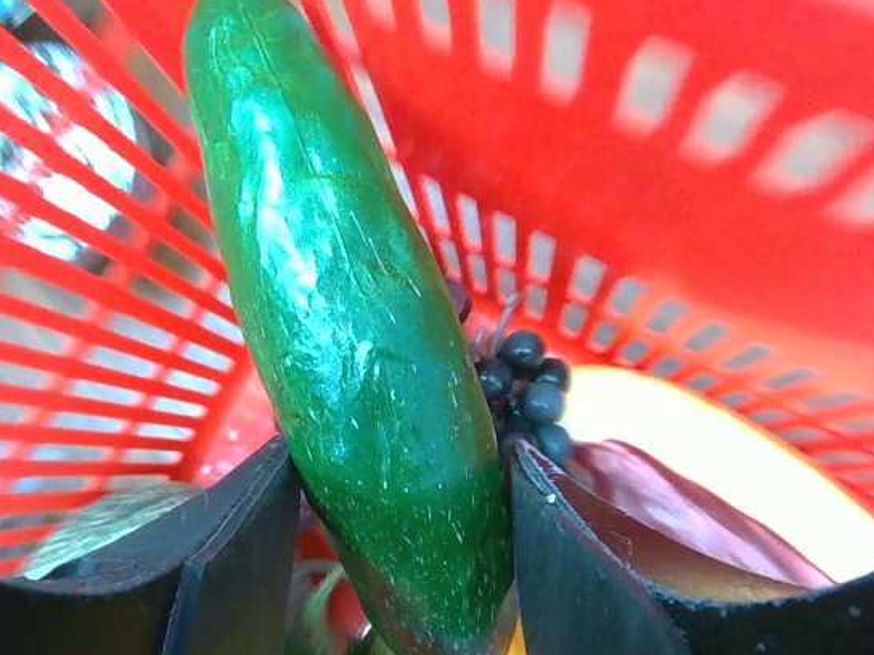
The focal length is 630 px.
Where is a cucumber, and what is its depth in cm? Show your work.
Pixel: (341, 301)
Endpoints: (256, 365), (447, 293)
Size in pixels = √((447 − 256)² + (365 − 293)²) = 204 px
True size ≈ 4.0 cm
Distance = focal length × true size ÷ size in pixels = 630 × 4.0 ÷ 204 = 12.4 cm
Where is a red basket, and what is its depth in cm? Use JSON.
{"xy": [670, 159], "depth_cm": 14.6}
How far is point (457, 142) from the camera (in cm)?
18.9
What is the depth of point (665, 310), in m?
0.216
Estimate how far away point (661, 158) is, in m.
0.148
